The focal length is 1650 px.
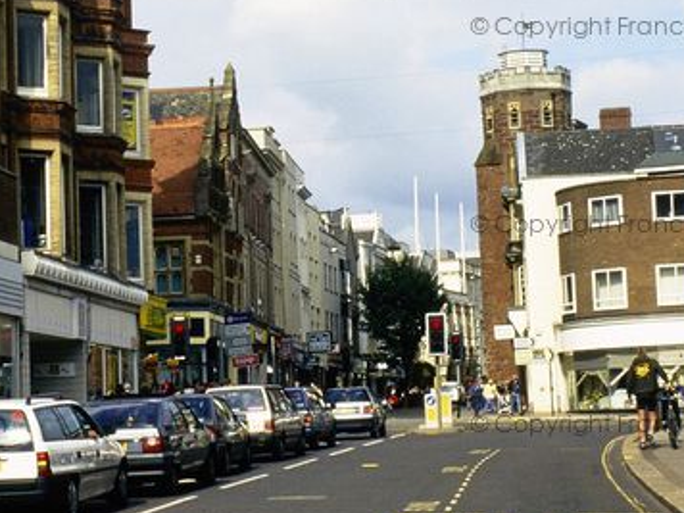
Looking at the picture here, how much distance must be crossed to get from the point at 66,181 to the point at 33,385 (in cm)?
610

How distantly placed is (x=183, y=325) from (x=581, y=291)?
31.5m

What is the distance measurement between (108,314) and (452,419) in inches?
650

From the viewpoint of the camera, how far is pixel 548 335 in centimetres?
7808

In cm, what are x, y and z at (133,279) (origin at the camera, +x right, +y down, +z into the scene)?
(-681, 76, 5377)

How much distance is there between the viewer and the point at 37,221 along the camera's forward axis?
43.7 m

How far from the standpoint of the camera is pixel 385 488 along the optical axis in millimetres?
24268

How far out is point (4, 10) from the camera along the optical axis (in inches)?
1624

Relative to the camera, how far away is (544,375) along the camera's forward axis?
78.8 m

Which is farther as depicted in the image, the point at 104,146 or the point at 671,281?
the point at 671,281

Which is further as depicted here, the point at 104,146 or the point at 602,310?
the point at 602,310

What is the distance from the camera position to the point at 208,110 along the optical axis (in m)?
77.7

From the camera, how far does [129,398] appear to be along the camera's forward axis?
86.2 ft

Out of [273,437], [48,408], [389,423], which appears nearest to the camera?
[48,408]

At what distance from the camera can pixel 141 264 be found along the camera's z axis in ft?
179

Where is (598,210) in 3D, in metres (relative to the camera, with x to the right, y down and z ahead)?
(11.19, -2.02, 73.05)

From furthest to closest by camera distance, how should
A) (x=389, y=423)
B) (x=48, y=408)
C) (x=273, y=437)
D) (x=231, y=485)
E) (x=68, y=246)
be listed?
(x=389, y=423), (x=68, y=246), (x=273, y=437), (x=231, y=485), (x=48, y=408)

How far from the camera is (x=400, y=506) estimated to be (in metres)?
21.1

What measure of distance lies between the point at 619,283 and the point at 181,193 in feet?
64.0

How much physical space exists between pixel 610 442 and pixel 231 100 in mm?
42905

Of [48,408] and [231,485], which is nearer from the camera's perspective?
[48,408]

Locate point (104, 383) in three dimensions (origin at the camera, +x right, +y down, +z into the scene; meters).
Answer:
(-7.16, 3.83, 49.62)

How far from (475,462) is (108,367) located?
21.1 metres
